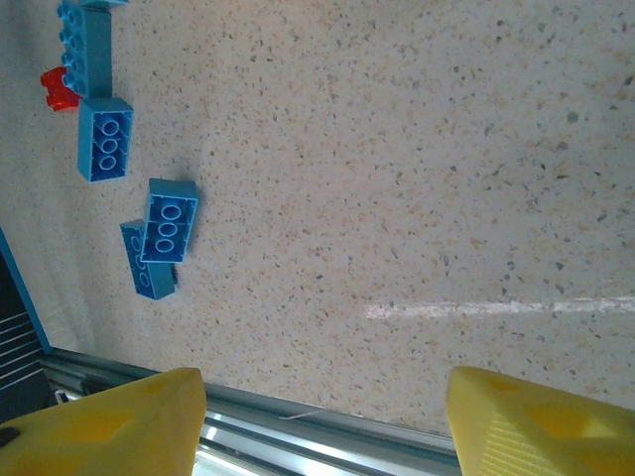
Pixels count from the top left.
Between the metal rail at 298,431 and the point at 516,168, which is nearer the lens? point at 516,168
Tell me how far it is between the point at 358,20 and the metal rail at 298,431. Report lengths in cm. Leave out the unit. 28.1
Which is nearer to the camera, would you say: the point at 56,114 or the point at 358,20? point at 358,20
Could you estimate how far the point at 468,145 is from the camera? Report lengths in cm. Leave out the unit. 16.3
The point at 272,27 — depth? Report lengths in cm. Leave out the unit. 20.3
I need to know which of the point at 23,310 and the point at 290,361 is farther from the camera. point at 23,310
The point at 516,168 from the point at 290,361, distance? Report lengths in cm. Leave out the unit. 19.5
